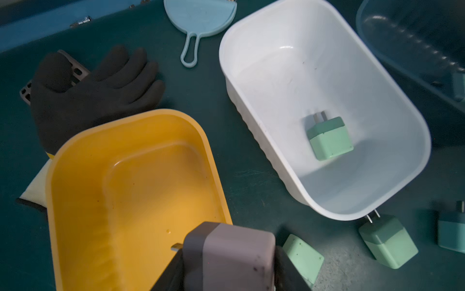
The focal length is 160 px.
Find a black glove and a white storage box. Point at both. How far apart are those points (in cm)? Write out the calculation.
Black glove: pixel (120, 91), depth ≈ 21.5 cm
White storage box: pixel (299, 67), depth ≈ 25.0 cm
Offset in the image plane ≈ 25.7 cm
Depth offset = 25.0 - 21.5 = 3.5 cm
Straight-line distance = √(offset in the image plane² + depth offset²) = √(25.7² + 3.5²) = 25.9 cm
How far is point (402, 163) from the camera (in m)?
0.183
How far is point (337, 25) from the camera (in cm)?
19.7
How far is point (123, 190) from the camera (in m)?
0.214
